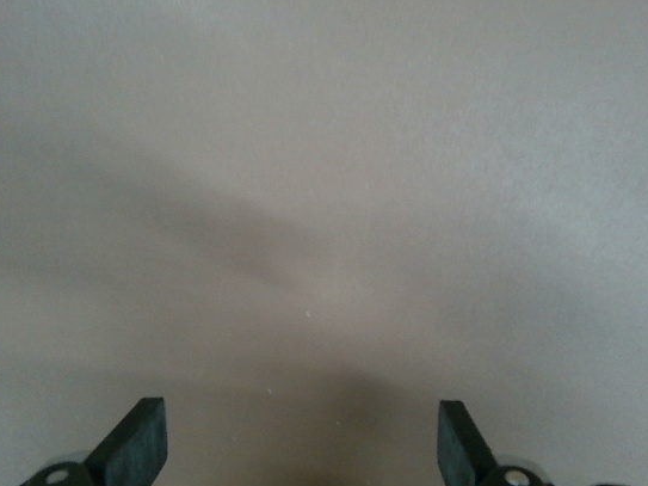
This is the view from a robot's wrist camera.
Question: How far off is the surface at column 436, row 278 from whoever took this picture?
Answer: 26.1 cm

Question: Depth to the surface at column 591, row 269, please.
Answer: 26.1 cm

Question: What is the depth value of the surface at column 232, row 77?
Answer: 22.8 cm

